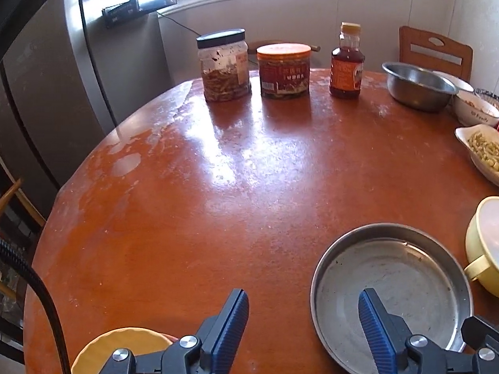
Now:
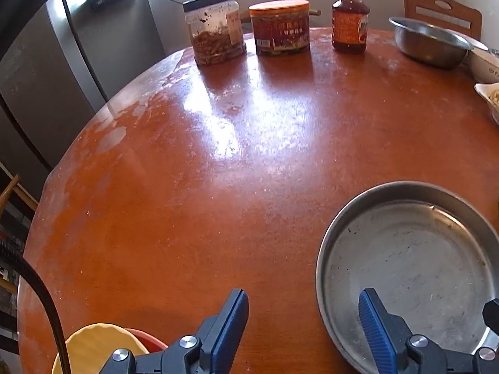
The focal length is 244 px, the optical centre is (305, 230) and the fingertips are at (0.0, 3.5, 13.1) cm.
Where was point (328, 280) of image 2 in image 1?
[319, 300]
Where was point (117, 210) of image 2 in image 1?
[135, 231]
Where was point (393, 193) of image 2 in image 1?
[374, 232]
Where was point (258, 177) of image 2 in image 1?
[263, 215]
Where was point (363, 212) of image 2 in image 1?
[348, 247]
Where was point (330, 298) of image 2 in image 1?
[321, 314]
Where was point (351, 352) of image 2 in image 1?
[338, 358]
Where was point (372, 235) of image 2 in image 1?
[355, 266]
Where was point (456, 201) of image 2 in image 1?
[426, 239]
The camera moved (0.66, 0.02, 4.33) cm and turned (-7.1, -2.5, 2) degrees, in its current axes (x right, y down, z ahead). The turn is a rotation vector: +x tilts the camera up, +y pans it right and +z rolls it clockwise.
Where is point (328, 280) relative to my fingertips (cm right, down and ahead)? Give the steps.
In image 1: (319, 300)
Lens distortion: too large to triangulate
Depth by eye ≈ 14.5 cm
Right of the camera = (x − centre x) × depth / focal length = (328 − 305) × 14.5 / 244 = 1.4 cm
Down from the camera = (y − centre y) × depth / focal length = (280 − 230) × 14.5 / 244 = 3.0 cm
Offset = (right, down, depth) − fingertips = (1.4, 3.0, 14.5) − (0.0, 3.5, 13.1) = (1.4, -0.5, 1.4) cm
Between the fingers? no
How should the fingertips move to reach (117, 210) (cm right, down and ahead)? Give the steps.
In image 1: (135, 231)
Lens distortion: too large to triangulate
Depth by eye ≈ 18.8 cm
Right of the camera ≈ -18.7 cm
Down from the camera ≈ -2.1 cm
Offset = (right, down, depth) − fingertips = (-18.7, -2.1, 18.8) − (0.0, 3.5, 13.1) = (-18.7, -5.6, 5.7) cm
Between the fingers? no
